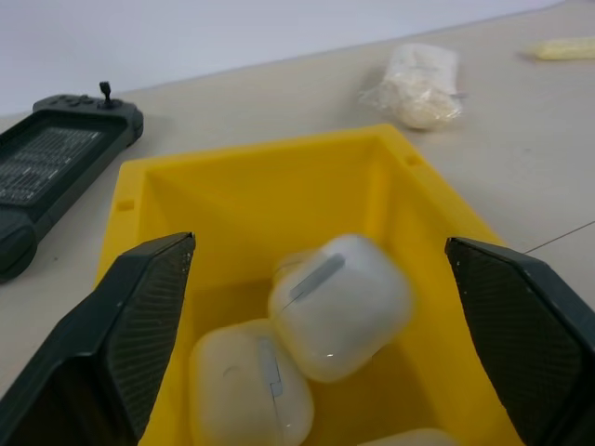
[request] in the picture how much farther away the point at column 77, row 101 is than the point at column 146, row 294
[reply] About 30.3 centimeters.
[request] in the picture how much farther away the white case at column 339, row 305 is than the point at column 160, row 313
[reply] About 7.7 centimeters.
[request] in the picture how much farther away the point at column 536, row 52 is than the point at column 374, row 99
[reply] About 11.6 centimeters.
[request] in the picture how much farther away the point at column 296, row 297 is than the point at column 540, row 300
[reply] About 9.6 centimeters.
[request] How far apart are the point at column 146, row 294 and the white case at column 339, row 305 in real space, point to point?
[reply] About 9.7 centimeters.
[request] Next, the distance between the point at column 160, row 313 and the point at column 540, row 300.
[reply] About 7.1 centimeters.
